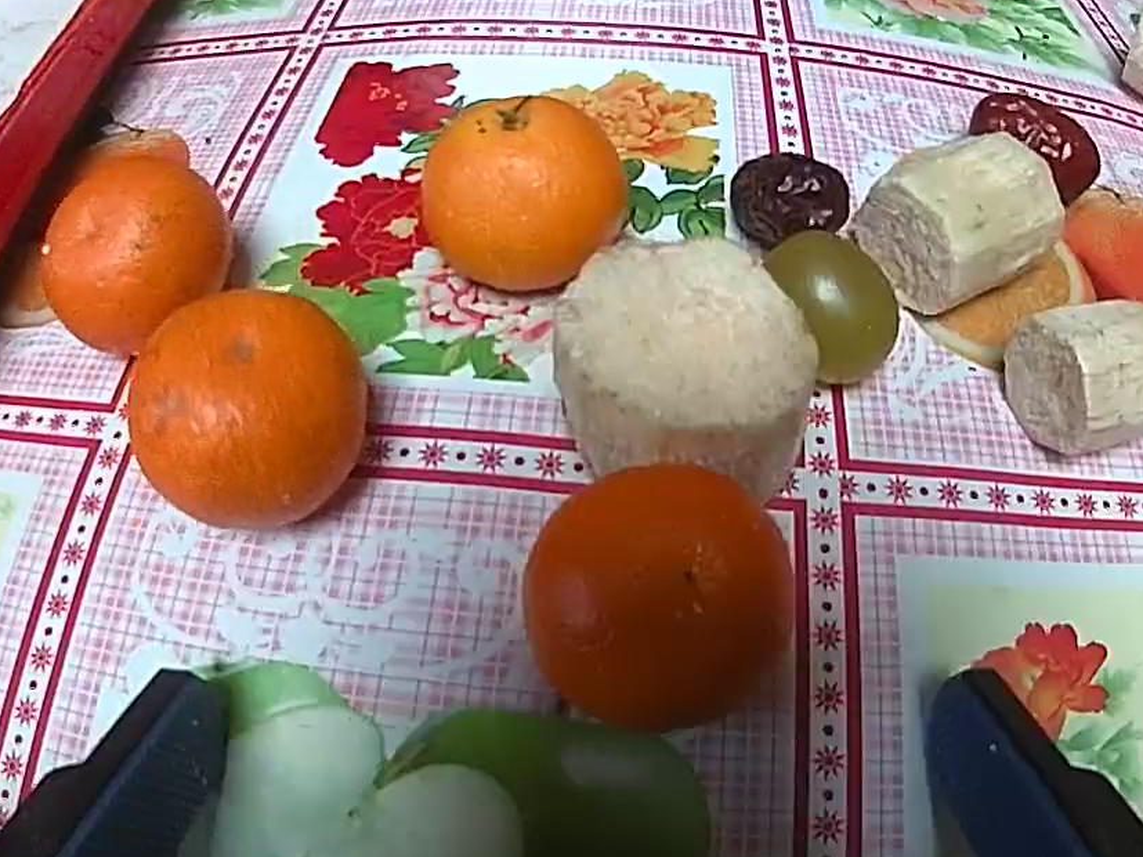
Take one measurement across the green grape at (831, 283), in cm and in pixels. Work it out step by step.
Physical span: about 2.5 cm
Edges: (806, 232), (873, 370)
Apparent span = sqrt((873 - 806)^2 + (370 - 232)^2) = 153 px
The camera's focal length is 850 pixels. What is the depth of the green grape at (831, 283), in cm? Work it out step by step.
Depth = focal length * physical span / apparent span = 850 * 2.5 / 153 = 13.9 cm
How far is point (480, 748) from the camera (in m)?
0.110
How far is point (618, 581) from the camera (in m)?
0.095
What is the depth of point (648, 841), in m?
0.103
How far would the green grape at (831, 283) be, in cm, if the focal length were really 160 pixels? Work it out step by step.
Depth = focal length * physical span / apparent span = 160 * 2.5 / 153 = 2.6 cm
